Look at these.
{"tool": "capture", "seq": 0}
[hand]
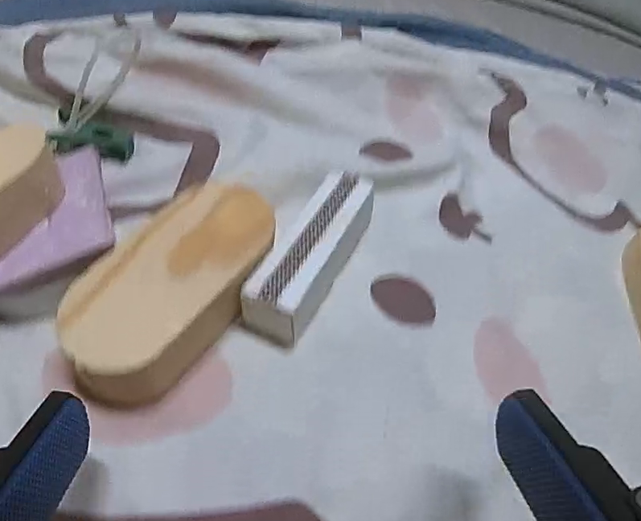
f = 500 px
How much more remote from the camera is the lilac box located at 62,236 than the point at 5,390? The gap is 2.3 cm.
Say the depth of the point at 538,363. 17.1 cm from the camera.
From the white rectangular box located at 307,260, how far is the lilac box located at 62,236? About 8.4 cm apart.
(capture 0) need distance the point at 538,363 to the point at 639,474 Roughly 6.2 cm.
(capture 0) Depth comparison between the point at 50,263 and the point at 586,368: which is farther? The point at 586,368 is further.
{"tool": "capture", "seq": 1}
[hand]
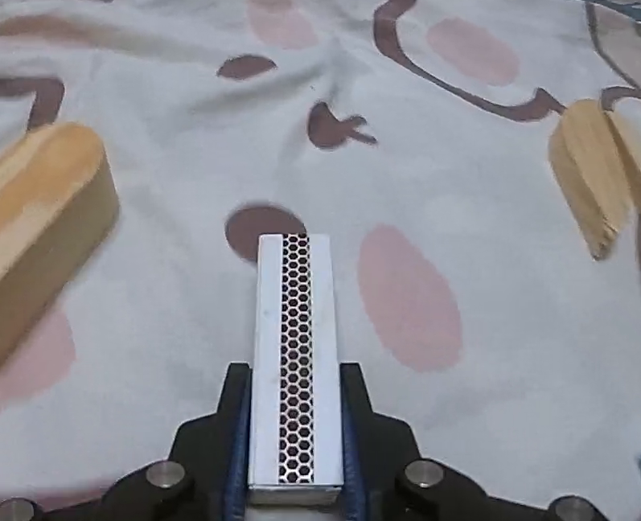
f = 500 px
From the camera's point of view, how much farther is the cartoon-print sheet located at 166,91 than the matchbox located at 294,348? The cartoon-print sheet located at 166,91 sits 5.8 cm further back.
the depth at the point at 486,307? Roughly 14.3 cm.
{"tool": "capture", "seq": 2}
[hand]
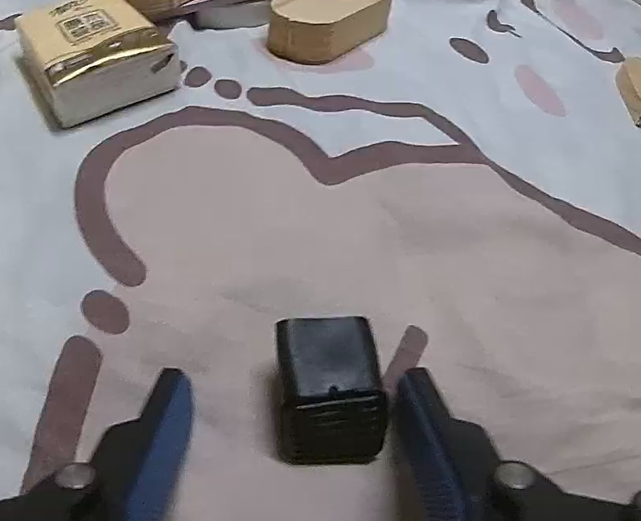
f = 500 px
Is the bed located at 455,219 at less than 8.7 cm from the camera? Nope.
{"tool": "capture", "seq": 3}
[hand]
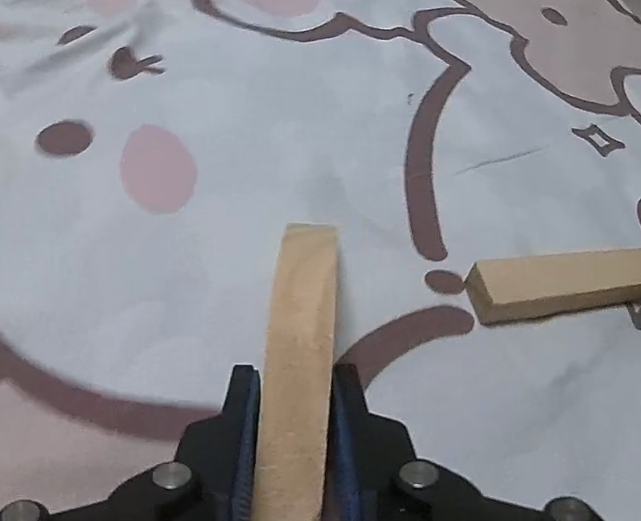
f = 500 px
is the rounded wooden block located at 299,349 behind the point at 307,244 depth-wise Nope.
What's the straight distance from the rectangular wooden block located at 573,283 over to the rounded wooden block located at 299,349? About 9.9 cm, straight-line.
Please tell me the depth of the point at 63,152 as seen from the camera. Roughly 17.6 cm.
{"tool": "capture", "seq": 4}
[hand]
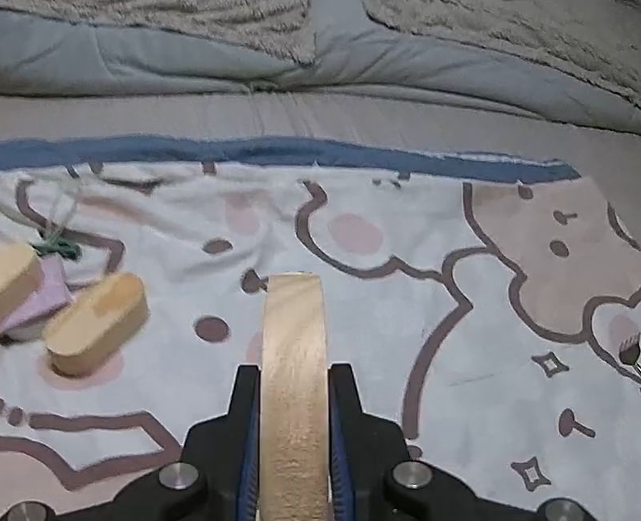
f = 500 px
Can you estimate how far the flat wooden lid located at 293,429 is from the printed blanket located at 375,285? Approximately 30.0 cm.
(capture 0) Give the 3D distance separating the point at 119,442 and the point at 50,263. Around 6.2 cm, point to point.
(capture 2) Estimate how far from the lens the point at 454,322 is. Maybe 14.7 cm.
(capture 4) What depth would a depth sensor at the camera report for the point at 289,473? I'd estimate 10.5 cm.
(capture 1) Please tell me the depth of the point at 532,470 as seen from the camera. About 11.2 cm.
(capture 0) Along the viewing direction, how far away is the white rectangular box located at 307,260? Roughly 16.2 cm.
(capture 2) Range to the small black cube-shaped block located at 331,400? Estimated at 10.7 cm.
